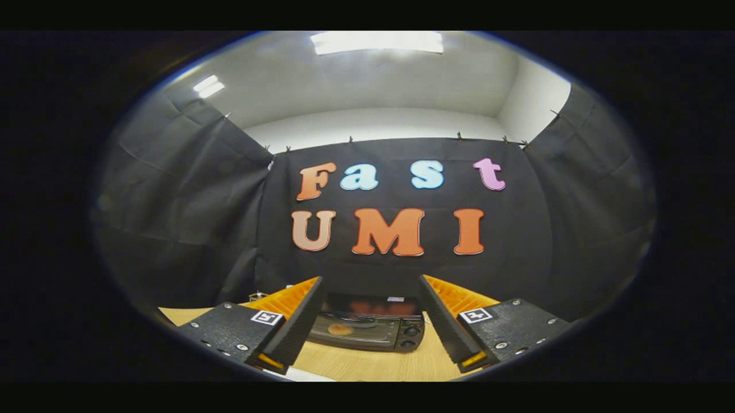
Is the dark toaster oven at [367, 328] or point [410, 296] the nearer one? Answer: the dark toaster oven at [367, 328]
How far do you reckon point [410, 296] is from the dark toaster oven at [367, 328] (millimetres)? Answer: 528 millimetres
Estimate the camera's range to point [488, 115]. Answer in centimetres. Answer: 215.3 centimetres
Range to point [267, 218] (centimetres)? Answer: 111.8 centimetres
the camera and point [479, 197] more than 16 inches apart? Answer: yes
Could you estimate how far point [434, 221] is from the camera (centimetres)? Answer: 94.2 centimetres
